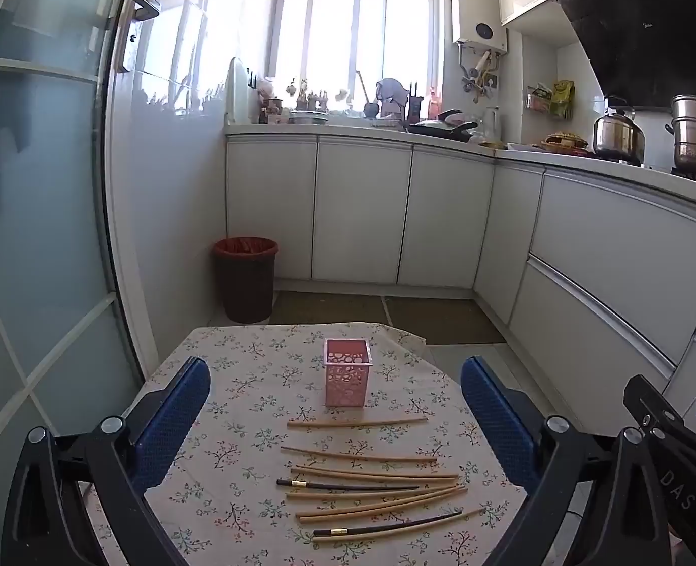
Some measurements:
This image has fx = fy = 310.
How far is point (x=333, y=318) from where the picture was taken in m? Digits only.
1.307
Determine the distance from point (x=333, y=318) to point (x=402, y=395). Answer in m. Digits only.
0.770
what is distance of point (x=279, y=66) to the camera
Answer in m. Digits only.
1.586
